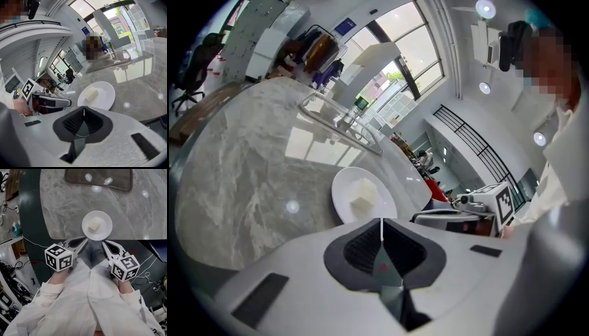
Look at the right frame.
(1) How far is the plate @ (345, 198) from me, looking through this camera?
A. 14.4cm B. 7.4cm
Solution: A.
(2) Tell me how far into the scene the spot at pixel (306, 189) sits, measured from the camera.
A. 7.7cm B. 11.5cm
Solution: B.
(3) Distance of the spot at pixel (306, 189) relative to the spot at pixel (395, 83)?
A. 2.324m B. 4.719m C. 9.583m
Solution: B.
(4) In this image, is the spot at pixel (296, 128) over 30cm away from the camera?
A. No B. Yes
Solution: A.
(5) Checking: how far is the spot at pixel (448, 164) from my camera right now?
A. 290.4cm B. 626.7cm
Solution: B.
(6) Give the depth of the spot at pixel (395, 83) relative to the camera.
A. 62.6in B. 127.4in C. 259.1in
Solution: B.
